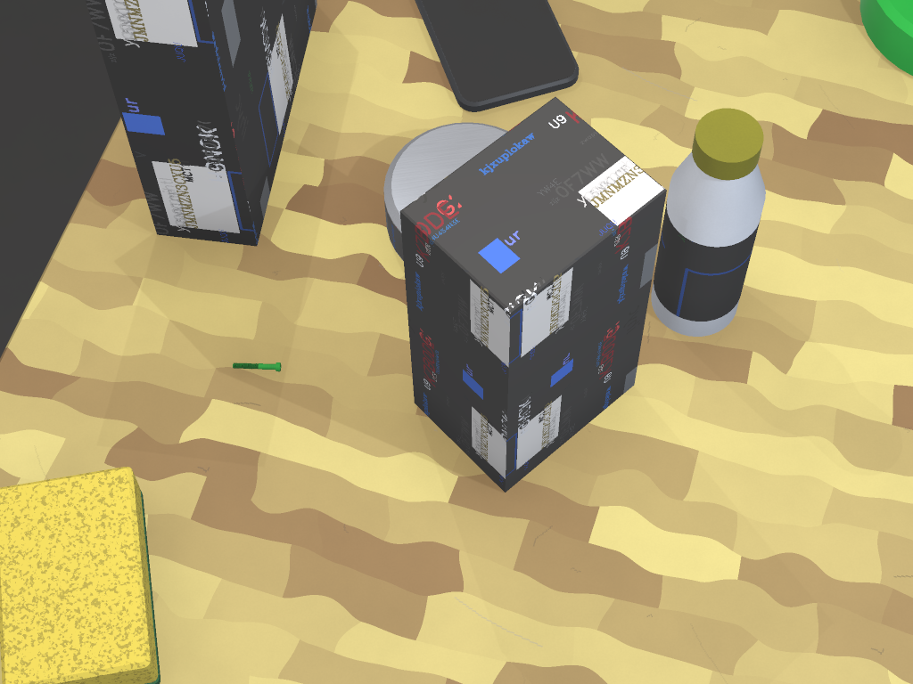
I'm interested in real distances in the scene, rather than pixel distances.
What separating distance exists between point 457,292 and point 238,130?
0.175 metres

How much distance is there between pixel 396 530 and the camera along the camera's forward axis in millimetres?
781

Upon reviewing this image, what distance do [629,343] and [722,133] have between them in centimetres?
10.9

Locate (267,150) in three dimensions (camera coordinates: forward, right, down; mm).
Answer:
(859, -99, -100)

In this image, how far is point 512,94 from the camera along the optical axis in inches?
35.52

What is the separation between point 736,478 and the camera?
0.792 meters

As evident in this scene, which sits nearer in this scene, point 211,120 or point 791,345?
point 211,120

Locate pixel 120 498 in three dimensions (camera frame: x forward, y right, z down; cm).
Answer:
(75.9, -15.5, 7.2)

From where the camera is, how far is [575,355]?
2.395ft

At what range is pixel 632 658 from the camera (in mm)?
748

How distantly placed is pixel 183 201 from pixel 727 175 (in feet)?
0.921

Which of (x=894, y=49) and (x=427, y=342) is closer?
(x=427, y=342)

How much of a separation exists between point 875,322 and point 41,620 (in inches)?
16.96

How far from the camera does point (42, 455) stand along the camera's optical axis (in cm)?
80.4

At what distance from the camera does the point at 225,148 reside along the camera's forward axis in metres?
0.790

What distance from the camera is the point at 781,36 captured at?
930 millimetres

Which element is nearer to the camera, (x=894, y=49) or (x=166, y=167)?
(x=166, y=167)
